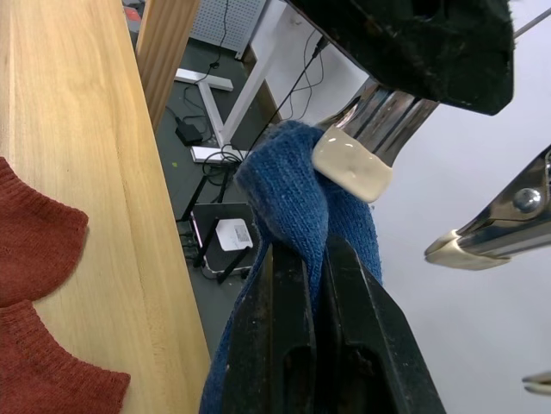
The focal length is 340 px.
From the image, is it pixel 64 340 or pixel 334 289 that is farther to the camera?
pixel 64 340

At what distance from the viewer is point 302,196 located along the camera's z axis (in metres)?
0.078

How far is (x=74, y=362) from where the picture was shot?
0.169 m

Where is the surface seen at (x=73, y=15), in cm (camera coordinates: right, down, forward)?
(-21.0, -19.6, 33.8)

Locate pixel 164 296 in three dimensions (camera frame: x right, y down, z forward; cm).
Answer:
(-7.4, 6.0, 21.9)

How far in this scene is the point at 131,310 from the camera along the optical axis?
0.204 meters

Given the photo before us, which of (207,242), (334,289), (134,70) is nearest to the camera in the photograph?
(334,289)

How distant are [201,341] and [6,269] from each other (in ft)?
0.389

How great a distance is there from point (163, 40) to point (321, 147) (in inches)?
13.73

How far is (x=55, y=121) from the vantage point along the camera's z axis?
0.836ft

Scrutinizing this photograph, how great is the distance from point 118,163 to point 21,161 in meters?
0.062

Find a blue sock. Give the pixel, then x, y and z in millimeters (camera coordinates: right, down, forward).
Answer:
(293, 181), at (4, -6, 79)

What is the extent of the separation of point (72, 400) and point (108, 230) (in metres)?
0.103

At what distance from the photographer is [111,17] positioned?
368mm

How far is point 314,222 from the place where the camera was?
7.7cm

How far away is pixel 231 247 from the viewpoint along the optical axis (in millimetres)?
994

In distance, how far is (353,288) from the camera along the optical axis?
2.59 inches
